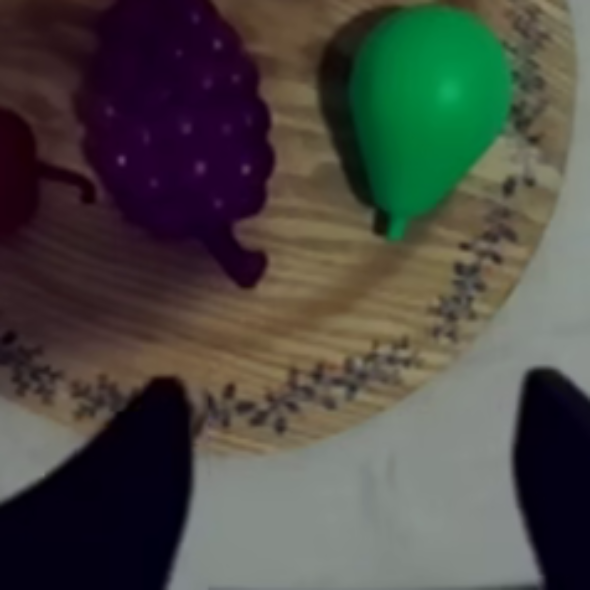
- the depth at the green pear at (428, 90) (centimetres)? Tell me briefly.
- Approximately 28.7 centimeters.
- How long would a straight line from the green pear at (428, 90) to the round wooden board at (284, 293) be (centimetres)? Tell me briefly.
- Approximately 11.6 centimeters.
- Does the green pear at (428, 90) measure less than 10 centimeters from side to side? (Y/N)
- Y
